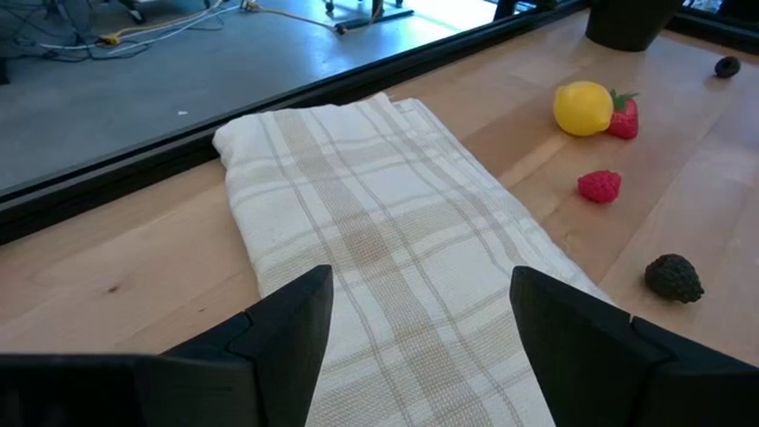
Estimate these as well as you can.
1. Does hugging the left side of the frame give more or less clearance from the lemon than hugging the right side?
More
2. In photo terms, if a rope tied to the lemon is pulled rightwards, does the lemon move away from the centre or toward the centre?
Away from the centre
